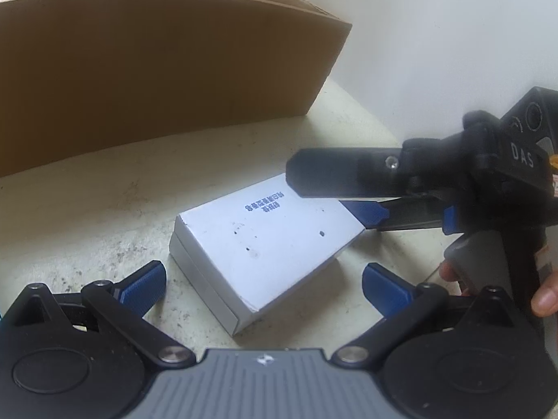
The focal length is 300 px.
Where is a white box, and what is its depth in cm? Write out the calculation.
Position in the image: (246, 247)
Edges: (229, 194), (299, 284)
Size in pixels = sqrt((299 - 229)^2 + (284 - 194)^2) = 114 px
Actual size: about 5.6 cm
Depth = focal length * actual size / size in pixels = 300 * 5.6 / 114 = 14.7 cm
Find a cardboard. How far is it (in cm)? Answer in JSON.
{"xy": [84, 65], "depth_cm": 14.3}
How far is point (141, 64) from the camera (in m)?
0.167
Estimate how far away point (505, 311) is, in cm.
7.0
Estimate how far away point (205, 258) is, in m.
0.133
